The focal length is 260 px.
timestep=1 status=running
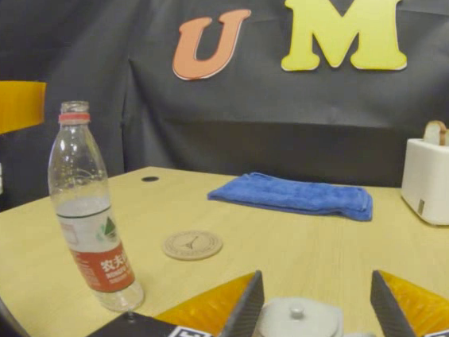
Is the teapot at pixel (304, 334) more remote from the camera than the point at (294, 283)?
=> No.
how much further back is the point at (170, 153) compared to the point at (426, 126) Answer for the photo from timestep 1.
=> 50.5cm behind.
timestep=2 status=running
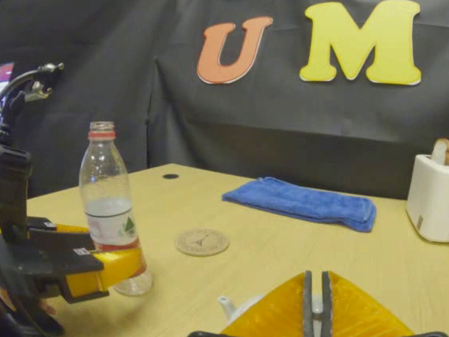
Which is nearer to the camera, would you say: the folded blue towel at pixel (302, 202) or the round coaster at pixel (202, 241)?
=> It's the round coaster.
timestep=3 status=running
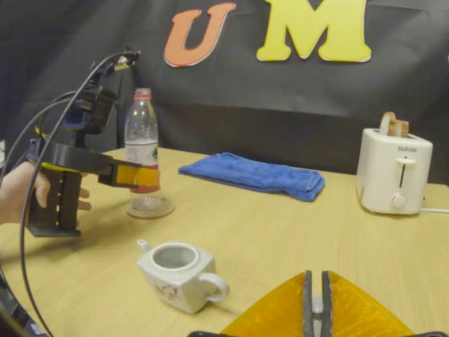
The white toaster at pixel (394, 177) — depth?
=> 37.6cm or so.
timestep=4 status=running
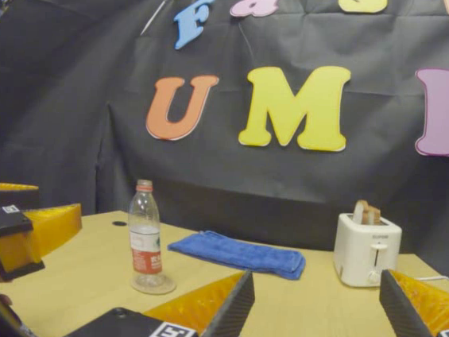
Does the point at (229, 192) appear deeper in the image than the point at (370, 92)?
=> Yes.
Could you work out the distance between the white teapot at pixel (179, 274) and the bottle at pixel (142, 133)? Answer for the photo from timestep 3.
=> I'd say 28.6cm.
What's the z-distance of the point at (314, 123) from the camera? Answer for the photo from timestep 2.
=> I'd estimate 67.5cm.
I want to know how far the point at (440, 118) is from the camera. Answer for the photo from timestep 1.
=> I'd estimate 43.5cm.
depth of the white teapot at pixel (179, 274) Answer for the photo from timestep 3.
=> It's about 20.5cm away.
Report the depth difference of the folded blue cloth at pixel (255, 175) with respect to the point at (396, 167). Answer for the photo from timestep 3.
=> Just about 24.8cm.
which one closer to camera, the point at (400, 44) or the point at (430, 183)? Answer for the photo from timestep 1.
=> The point at (430, 183), by the look of it.
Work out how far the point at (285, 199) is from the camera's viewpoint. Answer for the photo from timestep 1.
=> About 51.5cm.
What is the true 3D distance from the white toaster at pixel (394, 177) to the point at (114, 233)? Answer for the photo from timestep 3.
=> My estimate is 50.1cm.
